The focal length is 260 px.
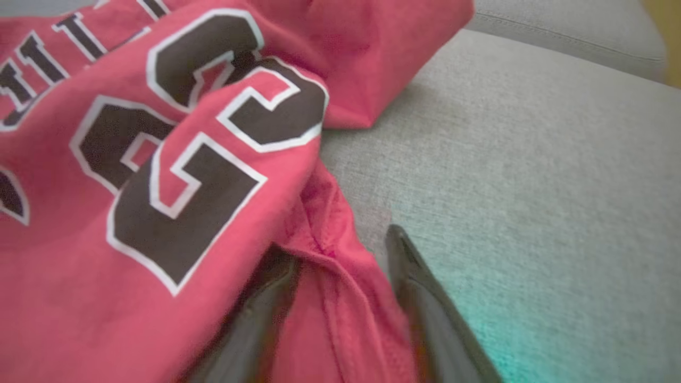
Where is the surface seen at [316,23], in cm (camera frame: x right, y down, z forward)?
(-1.0, -7.9, 10.7)

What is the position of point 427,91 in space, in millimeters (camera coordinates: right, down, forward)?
(50, -70, 150)

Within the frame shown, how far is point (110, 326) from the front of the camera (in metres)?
0.07

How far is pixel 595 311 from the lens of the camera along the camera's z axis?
0.296 ft

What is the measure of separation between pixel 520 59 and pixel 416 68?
12.9 centimetres

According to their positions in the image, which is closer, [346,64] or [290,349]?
[290,349]

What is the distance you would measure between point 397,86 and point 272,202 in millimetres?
86

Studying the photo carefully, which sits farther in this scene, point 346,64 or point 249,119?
point 346,64

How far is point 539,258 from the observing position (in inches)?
3.91

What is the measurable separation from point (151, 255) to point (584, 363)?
0.14 meters

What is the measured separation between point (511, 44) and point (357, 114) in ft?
0.60

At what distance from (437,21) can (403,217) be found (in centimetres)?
8.8

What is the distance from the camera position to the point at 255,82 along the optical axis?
0.09 m

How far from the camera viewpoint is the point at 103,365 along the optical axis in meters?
0.07

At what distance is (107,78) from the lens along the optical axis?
79mm

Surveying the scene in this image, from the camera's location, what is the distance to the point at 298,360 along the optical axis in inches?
3.02

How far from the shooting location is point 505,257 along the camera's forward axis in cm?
9.9

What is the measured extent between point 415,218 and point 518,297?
0.148 feet

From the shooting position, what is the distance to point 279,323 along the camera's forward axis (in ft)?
0.25

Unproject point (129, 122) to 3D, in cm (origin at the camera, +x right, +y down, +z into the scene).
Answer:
(-7.2, -3.1, 8.7)
